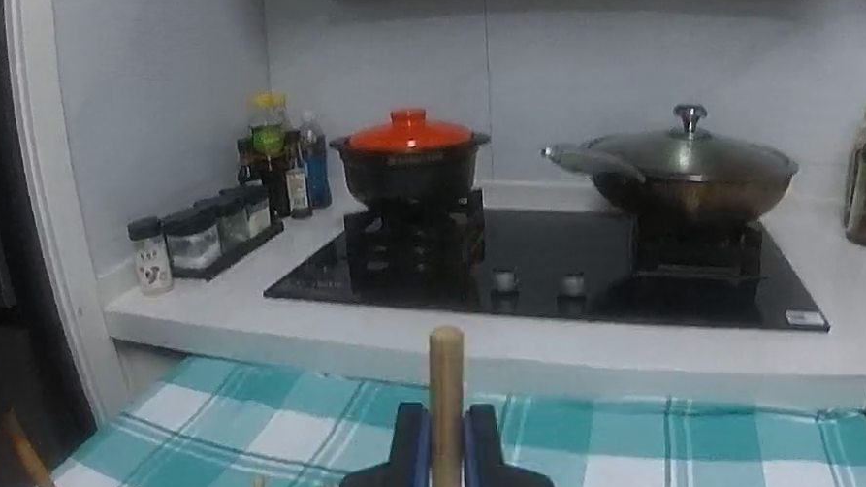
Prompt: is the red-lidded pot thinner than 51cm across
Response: yes

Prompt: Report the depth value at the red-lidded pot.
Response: approximately 83.9cm

